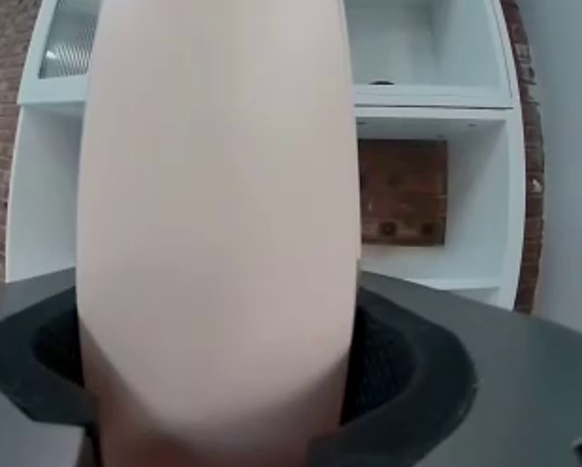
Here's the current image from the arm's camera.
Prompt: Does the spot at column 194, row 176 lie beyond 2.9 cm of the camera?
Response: yes

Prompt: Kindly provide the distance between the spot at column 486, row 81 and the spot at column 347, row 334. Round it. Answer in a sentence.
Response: The distance from the spot at column 486, row 81 to the spot at column 347, row 334 is 51 cm.

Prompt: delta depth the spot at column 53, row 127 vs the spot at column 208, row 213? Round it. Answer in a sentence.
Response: The spot at column 53, row 127 is more remote from the camera than the spot at column 208, row 213 by 47 cm.

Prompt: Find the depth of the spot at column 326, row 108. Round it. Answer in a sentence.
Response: The picture puts the spot at column 326, row 108 at a depth of 7 cm.

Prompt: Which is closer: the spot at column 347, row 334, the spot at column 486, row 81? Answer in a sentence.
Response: Comparing how far the spot at column 347, row 334 and the spot at column 486, row 81 are from the camera, the nearer is the spot at column 347, row 334.

